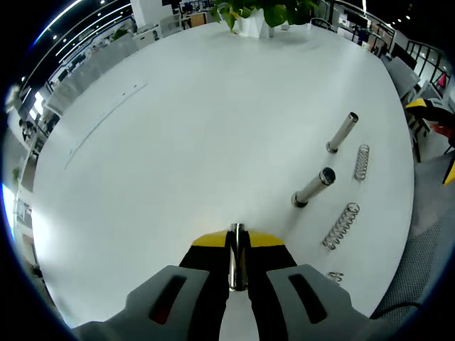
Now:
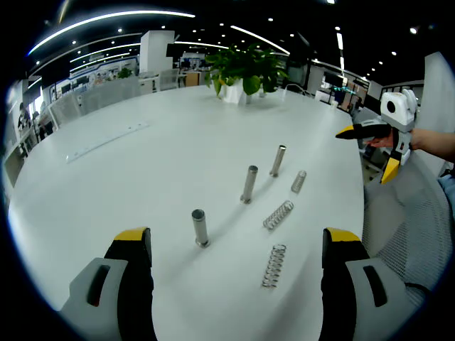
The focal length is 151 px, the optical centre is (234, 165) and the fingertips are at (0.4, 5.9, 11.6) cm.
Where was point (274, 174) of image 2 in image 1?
[333, 149]
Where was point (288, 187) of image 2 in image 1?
[349, 173]
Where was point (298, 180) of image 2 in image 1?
[362, 159]
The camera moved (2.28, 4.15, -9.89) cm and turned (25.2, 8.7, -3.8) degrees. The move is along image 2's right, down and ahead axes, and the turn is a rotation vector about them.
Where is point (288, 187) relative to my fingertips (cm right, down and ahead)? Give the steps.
Same point in image 1: (349, 173)
Lens distortion: noticeable, but triangulation still works here
Corrected for the turn = (349, 173) rotated by (-25.2, -8.7, 3.8) degrees = (326, 249)
Shift in y = 249 - 187 = 62 px
Pixels from centre = 249 - 165 = 84 px
Depth = (focal length * move down - pixels from centre * move ahead) / shift = (151 * 4.15 - 84 * (-9.89)) / 62 = (626.65 - (-830.76)) / 62 = 1457.41 / 62 = 23.5 cm
Right of the camera ≈ 8.9 cm
Down from the camera ≈ 3.6 cm
From the fingertips = (right, down, depth) - fingertips = (8.9, 3.6, 23.5) - (0.4, 5.9, 11.6) = (8.5, -2.3, 11.9) cm
Is that point where the fingertips would close? no
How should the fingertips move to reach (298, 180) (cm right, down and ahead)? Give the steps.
Same point in image 1: (362, 159)
Lens distortion: noticeable, but triangulation still works here
Corrected for the turn = (362, 159) rotated by (-25.2, -8.7, 3.8) degrees = (334, 234)
Shift in y = 234 - 180 = 54 px
Pixels from centre = 234 - 165 = 69 px
Depth = (focal length * move down - pixels from centre * move ahead) / shift = (151 * 4.15 - 69 * (-9.89)) / 54 = (626.65 - (-682.41)) / 54 = 1309.06 / 54 = 24.2 cm
Right of the camera ≈ 11.2 cm
Down from the camera ≈ 2.5 cm
From the fingertips = (right, down, depth) - fingertips = (11.2, 2.5, 24.2) - (0.4, 5.9, 11.6) = (10.8, -3.4, 12.6) cm
Is that point where the fingertips would close? no
